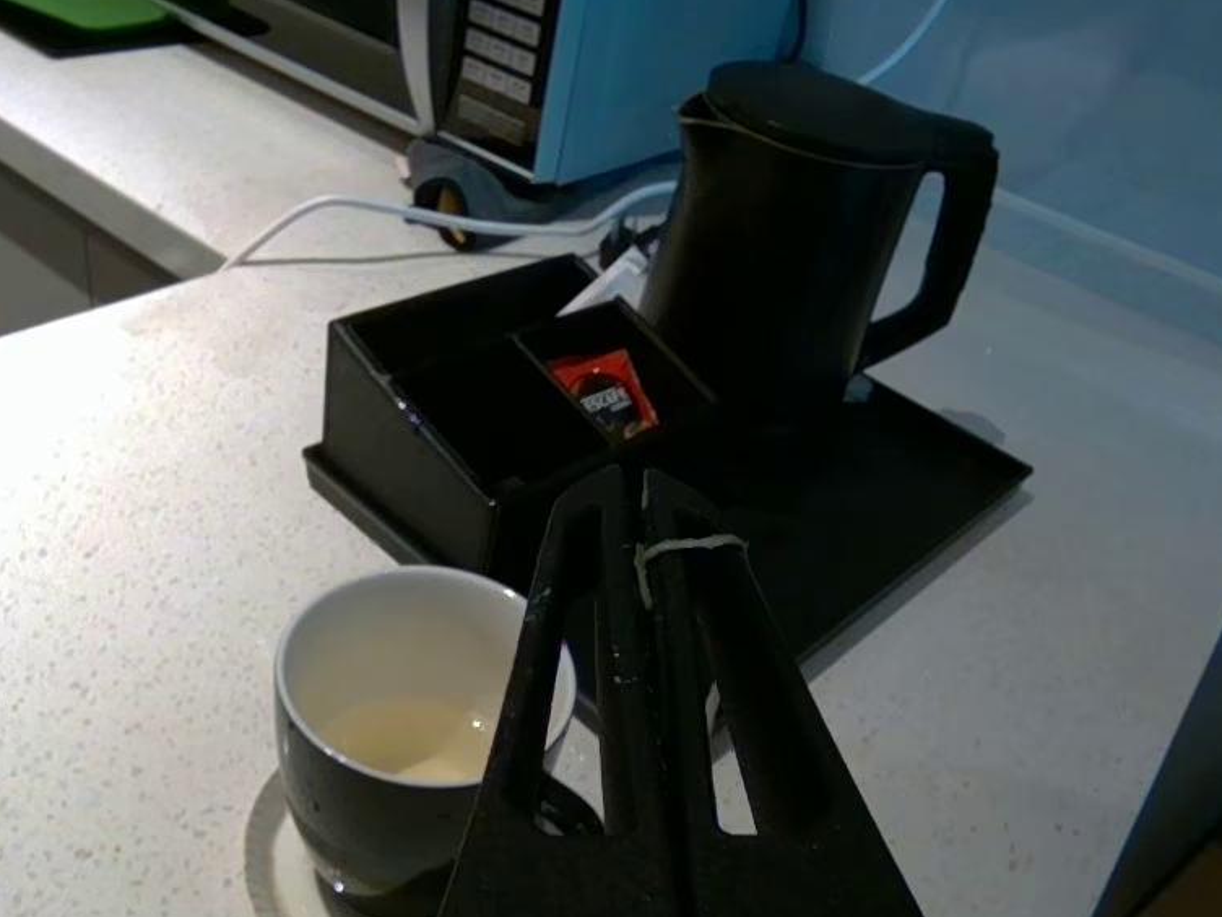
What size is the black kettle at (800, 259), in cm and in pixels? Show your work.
True span ≈ 17.3 cm
Endpoints: (747, 413), (861, 87)
Apparent span = √((861 − 747)² + (413 − 87)²) = 345 px
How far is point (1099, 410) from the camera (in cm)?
73.1
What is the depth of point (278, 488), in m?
0.520
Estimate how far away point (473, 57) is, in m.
0.766
